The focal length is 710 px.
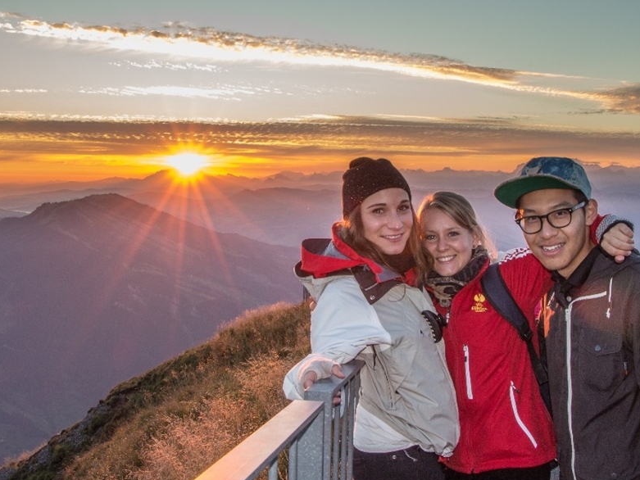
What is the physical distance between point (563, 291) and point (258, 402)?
7.11 m

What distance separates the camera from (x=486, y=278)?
9.14 ft

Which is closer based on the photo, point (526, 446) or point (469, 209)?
point (526, 446)

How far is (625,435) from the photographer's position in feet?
7.59

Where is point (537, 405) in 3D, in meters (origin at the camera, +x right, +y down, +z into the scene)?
(0.82, 0.62, 2.67)

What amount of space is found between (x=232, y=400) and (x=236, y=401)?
0.64 meters

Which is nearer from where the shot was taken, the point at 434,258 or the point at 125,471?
the point at 434,258

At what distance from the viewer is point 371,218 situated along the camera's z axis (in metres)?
2.93

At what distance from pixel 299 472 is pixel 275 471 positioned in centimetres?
41

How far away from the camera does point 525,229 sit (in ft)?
8.65

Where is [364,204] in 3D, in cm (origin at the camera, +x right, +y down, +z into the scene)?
(18, -15, 297)

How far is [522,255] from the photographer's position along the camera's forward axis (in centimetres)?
291

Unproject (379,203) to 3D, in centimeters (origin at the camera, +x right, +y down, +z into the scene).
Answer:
(24, -15, 294)

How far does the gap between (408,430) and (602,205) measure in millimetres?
1153

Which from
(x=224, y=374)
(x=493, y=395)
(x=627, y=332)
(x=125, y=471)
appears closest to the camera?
(x=627, y=332)

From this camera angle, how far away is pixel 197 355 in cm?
2334

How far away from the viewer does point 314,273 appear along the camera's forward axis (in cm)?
260

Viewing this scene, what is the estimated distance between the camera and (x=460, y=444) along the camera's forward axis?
2.72 metres

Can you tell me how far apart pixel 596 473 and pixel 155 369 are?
25.4 m

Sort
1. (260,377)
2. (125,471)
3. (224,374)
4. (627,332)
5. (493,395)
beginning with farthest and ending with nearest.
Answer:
(224,374), (125,471), (260,377), (493,395), (627,332)

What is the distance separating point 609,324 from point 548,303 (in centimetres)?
32

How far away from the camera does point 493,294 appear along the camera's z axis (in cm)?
273

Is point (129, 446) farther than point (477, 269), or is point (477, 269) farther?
point (129, 446)
